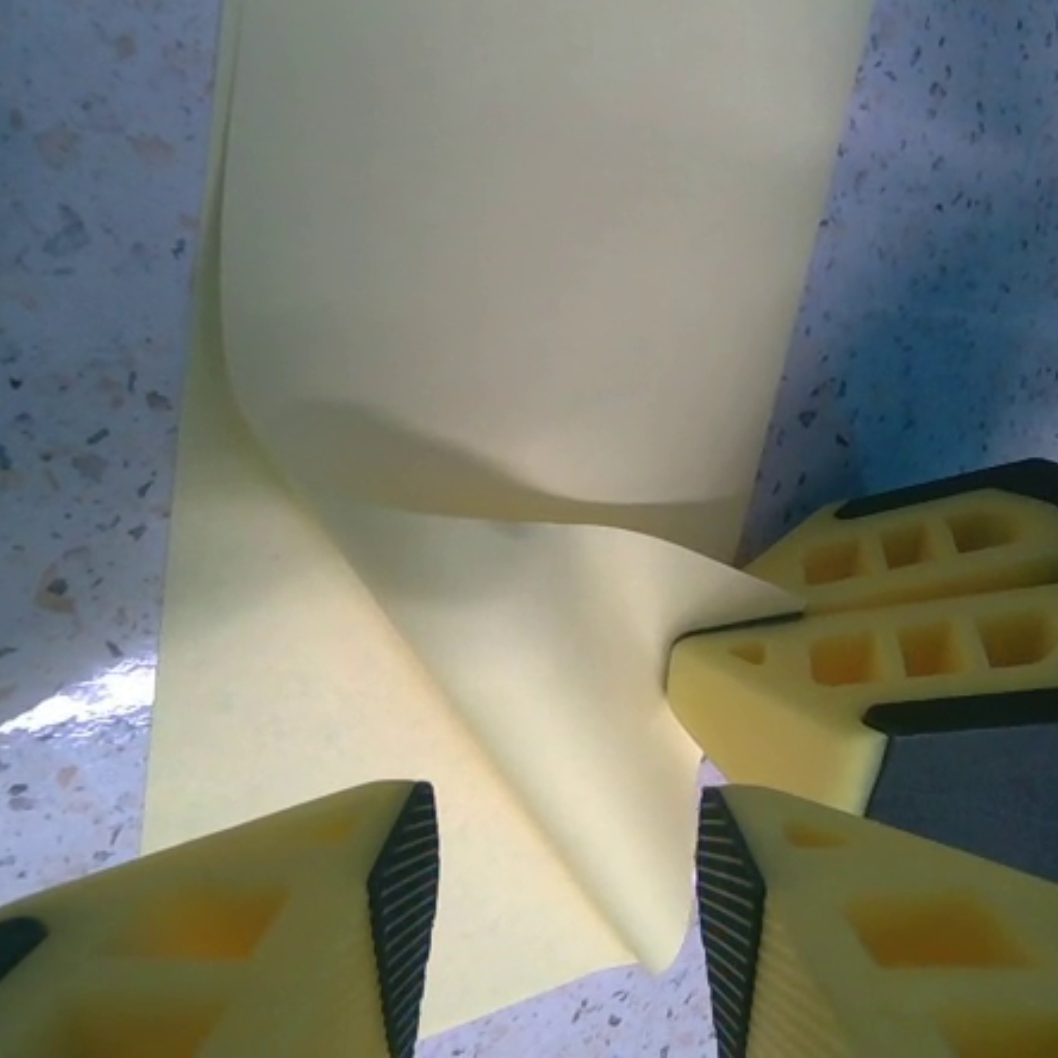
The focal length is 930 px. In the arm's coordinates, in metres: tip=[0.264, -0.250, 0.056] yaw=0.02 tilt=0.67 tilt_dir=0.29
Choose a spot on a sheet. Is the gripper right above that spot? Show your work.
Sheet: pixel (511, 225)
Going straight down, the gripper lands at: (367, 652)
Offset right in the image ~ 0.025 m
Offset up in the image ~ 0.057 m
Image right, in the arm's axes = (cos(yaw), sin(yaw)) = (cos(0.02), sin(0.02)) = (1.000, 0.020)
Image up, in the arm's axes = (-sin(yaw), cos(yaw)) = (-0.020, 1.000)
Move = offset right * image right + offset up * image up = 0.025 * (1.000, 0.020) + 0.057 * (-0.020, 1.000) = (0.024, 0.058) m
Target = tip + move = (0.264, -0.250) + (0.024, 0.058) = (0.288, -0.192) m
Length of the move = sqrt(0.024**2 + 0.058**2) = 0.063 m
Lined up (within 0.02 m)? 0.063 >= 0.02, so no
